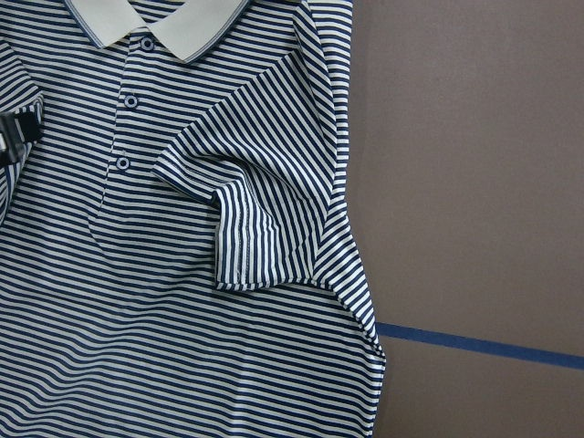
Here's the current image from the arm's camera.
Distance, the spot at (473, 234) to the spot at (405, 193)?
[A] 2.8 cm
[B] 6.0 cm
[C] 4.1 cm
B
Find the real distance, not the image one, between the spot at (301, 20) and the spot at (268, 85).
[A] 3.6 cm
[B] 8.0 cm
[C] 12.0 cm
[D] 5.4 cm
D
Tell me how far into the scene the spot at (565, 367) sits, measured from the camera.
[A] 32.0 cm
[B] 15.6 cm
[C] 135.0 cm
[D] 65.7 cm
A
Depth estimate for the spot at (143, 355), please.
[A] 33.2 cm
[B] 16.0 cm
A
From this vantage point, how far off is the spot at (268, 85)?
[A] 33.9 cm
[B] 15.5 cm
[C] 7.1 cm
A
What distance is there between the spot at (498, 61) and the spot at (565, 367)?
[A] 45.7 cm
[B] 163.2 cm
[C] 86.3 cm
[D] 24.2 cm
D
